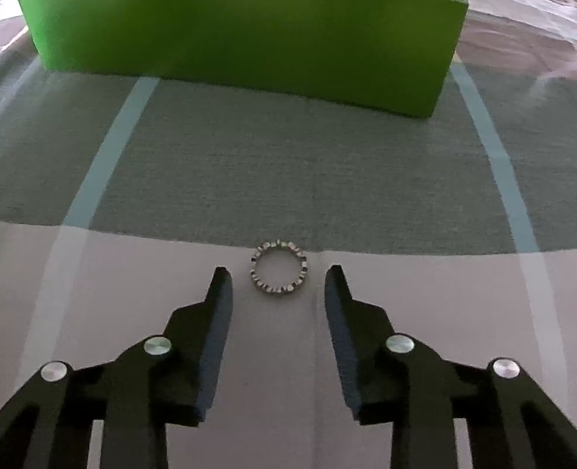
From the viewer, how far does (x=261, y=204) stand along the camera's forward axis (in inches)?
6.05

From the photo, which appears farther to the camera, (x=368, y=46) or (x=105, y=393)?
(x=368, y=46)

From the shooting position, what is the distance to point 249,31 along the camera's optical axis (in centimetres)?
15.9

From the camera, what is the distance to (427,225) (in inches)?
5.94

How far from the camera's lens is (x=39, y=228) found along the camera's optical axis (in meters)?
0.14

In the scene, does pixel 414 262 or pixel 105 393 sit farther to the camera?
pixel 414 262

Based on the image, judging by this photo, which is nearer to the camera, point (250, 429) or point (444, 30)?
point (250, 429)

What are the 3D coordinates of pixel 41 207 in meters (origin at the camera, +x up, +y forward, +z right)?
(0.010, 0.148, -0.122)

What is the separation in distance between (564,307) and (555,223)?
48 mm

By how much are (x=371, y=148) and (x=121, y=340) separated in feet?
0.47

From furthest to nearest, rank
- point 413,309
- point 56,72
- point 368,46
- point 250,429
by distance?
point 56,72
point 368,46
point 413,309
point 250,429

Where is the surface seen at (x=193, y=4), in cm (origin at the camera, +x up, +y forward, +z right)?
(11.3, 14.9, -4.8)

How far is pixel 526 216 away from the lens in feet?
0.51

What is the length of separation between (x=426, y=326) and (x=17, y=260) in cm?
17.7

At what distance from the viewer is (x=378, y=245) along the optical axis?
0.14 meters

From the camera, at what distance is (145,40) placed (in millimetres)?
173

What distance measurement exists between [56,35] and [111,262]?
6.61 inches

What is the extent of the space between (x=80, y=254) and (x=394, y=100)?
173 mm

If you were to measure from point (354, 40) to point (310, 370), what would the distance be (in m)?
0.14

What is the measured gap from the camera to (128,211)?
0.15 meters

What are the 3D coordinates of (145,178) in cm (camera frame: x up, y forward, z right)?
(2.5, 15.9, -6.7)

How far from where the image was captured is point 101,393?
0.223 feet

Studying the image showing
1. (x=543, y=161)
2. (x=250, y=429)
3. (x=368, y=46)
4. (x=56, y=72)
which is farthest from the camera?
(x=56, y=72)
